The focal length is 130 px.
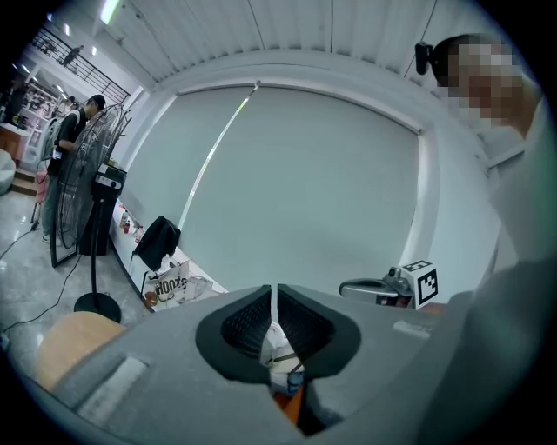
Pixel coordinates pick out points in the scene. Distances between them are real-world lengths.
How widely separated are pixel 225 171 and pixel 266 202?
1.598ft

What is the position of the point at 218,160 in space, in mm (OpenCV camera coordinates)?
(-542, -556, 1095)

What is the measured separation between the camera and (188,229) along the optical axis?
1097 mm

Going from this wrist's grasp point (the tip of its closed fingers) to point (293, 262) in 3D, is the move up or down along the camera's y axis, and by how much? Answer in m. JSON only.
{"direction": "down", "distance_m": 0.242}

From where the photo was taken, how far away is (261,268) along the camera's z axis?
91.8 centimetres

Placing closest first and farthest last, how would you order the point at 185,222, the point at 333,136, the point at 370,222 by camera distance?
the point at 370,222
the point at 333,136
the point at 185,222

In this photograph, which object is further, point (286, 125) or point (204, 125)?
point (204, 125)

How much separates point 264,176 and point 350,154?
693 mm

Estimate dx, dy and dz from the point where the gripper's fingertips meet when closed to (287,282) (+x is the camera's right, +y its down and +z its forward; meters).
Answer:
(0.063, 0.382, 0.758)

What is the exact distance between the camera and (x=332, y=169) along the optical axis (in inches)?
34.91

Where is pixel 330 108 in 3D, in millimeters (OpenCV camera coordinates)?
(483, -1029, 935)

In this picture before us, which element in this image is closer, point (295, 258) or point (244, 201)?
point (295, 258)

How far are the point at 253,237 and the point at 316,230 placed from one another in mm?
452

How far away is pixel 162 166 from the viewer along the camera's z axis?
1283 mm

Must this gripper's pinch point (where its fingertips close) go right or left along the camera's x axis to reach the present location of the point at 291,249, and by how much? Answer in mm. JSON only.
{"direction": "right", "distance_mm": 92}

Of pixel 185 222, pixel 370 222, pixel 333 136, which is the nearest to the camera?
pixel 370 222

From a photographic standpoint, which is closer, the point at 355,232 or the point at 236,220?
the point at 355,232

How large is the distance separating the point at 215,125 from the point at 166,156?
0.784 m

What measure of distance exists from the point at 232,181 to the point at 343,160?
0.891 metres

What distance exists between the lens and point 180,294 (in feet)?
2.619

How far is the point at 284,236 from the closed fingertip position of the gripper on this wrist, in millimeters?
801

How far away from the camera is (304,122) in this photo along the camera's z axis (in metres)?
0.968

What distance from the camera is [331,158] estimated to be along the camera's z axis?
2.937 feet

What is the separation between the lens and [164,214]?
1186 millimetres

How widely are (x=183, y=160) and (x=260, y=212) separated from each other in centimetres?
113.5

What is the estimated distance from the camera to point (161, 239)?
3.158 feet

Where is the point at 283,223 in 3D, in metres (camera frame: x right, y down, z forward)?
(0.041, 0.025, 0.918)
